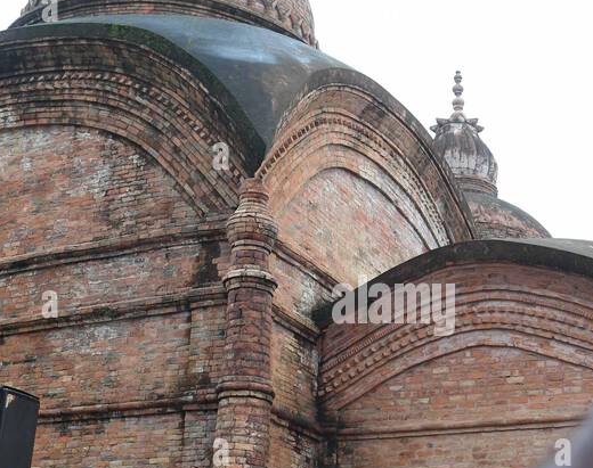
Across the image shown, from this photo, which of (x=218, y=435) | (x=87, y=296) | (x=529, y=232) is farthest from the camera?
(x=529, y=232)

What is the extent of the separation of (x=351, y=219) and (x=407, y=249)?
147 cm

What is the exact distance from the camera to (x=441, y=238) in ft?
50.0

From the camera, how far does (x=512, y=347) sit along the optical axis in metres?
10.9

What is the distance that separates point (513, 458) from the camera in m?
10.4

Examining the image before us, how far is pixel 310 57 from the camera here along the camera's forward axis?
1374 cm

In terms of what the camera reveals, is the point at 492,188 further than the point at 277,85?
Yes

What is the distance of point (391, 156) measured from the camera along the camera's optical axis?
1422cm

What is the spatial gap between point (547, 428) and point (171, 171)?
488cm

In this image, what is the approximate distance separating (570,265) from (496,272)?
0.79 m

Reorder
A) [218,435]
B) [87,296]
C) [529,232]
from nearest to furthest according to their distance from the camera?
[218,435] < [87,296] < [529,232]

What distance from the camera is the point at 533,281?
10.9m

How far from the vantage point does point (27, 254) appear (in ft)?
41.2

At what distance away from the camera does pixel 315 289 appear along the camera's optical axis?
1215 cm

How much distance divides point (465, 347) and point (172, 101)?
416cm

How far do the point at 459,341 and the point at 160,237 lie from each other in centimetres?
337

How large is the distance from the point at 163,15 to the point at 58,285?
170 inches

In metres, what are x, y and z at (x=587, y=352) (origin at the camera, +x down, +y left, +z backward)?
(1.17, -2.89, -10.48)

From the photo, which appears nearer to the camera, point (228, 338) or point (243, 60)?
point (228, 338)

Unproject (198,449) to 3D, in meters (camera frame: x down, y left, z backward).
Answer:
(2.10, 0.95, -10.46)

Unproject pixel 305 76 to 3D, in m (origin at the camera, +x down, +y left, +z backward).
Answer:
(-1.78, -0.11, -12.68)

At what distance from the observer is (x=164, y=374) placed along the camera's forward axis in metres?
11.0
